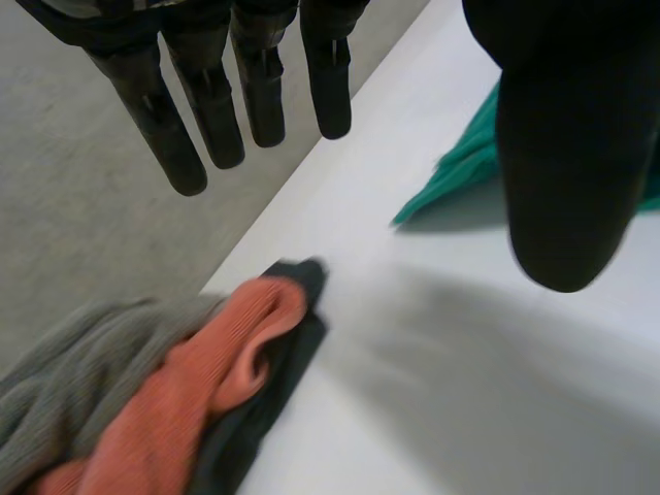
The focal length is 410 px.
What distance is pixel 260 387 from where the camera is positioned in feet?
0.84

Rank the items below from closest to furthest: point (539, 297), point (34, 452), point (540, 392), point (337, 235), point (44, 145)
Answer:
point (540, 392), point (539, 297), point (34, 452), point (337, 235), point (44, 145)

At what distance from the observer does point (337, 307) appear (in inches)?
12.30

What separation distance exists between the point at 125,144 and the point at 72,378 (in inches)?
16.06

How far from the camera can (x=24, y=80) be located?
524mm

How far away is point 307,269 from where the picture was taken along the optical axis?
0.35m

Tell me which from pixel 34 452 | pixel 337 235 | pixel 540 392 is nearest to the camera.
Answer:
pixel 540 392

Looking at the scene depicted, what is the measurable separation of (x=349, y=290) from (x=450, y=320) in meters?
0.11

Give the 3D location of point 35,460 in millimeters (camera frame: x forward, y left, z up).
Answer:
(256, 188, -133)

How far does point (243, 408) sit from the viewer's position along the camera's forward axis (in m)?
0.26

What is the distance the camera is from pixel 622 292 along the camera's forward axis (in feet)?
0.55

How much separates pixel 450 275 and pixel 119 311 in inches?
11.26

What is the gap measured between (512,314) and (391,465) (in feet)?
0.31

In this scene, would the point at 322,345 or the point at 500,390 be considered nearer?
the point at 500,390

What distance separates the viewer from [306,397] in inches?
10.61

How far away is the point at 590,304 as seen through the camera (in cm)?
17.4

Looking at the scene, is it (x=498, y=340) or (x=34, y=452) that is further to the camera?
(x=34, y=452)

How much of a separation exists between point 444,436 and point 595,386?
66 mm

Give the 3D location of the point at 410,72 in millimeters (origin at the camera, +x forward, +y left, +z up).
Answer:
(560, -111, 248)

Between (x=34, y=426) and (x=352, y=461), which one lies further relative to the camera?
(x=34, y=426)

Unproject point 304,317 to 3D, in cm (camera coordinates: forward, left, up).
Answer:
(29.5, 1.9, -4.8)

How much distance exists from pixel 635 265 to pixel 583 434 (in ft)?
0.25

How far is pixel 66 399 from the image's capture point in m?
0.28
